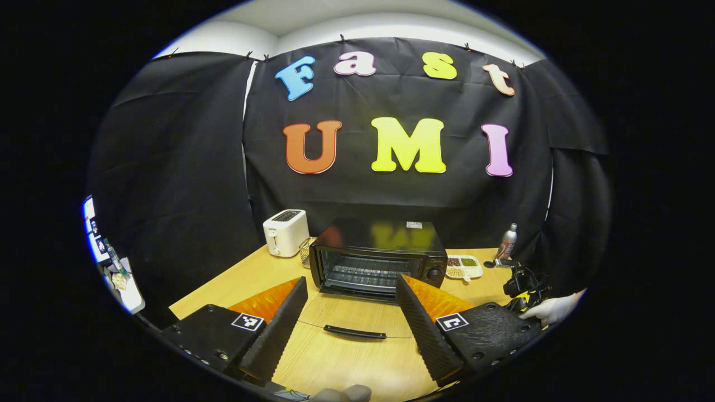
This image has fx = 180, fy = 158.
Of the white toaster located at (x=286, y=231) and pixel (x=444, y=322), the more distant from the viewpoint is the white toaster located at (x=286, y=231).
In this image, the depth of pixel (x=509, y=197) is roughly 24.7 in.
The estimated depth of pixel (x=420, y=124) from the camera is 26.7 in.
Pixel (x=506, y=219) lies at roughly 25.7 in from the camera.
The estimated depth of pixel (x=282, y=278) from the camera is 19.4 in.
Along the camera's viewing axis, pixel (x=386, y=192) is 30.4 in out.
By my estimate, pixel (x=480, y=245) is 28.4 in from the camera.
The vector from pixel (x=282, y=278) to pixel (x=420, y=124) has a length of 34.1 in.
